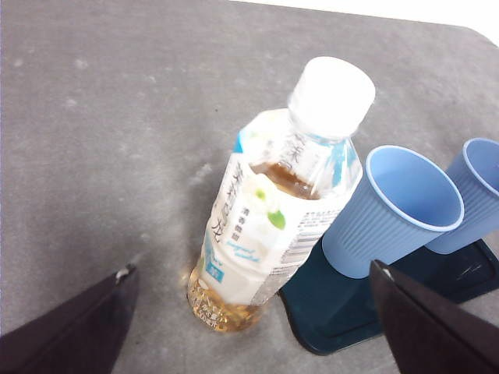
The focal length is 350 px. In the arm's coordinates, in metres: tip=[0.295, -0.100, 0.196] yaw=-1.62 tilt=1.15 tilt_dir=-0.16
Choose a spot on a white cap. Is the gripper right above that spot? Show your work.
White cap: at (331, 97)
Spot straight below the gripper: below the image
Offset right in the image ≈ 0.018 m
Offset up in the image ≈ 0.052 m
Image right, in the arm's axes = (cos(yaw), sin(yaw)) = (cos(-1.62), sin(-1.62)) = (-0.049, -0.999)
Image up, in the arm's axes = (-sin(yaw), cos(yaw)) = (0.999, -0.049)
Move = offset right × image right + offset up × image up = 0.018 × (-0.049, -0.999) + 0.052 × (0.999, -0.049) = (0.051, -0.021) m
New position = tip + move = (0.295, -0.100) + (0.051, -0.021) = (0.346, -0.121) m
Distance to move = √(0.051² + (-0.021)²) = 0.055 m
Lined up (within 0.02 m)? 0.055 ≥ 0.02, so no
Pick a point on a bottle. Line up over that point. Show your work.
Bottle: at (293, 171)
Spot straight below the gripper: below the image
Offset right in the image ≈ 0.016 m
Offset up in the image ≈ 0.049 m
Image right, in the arm's axes = (cos(yaw), sin(yaw)) = (cos(-1.62), sin(-1.62)) = (-0.049, -0.999)
Image up, in the arm's axes = (-sin(yaw), cos(yaw)) = (0.999, -0.049)
Move = offset right × image right + offset up × image up = 0.016 × (-0.049, -0.999) + 0.049 × (0.999, -0.049) = (0.048, -0.018) m
New position = tip + move = (0.295, -0.100) + (0.048, -0.018) = (0.343, -0.118) m
Distance to move = √(0.048² + (-0.018)²) = 0.051 m
Lined up to begin with (within 0.02 m)? 0.051 ≥ 0.02, so no
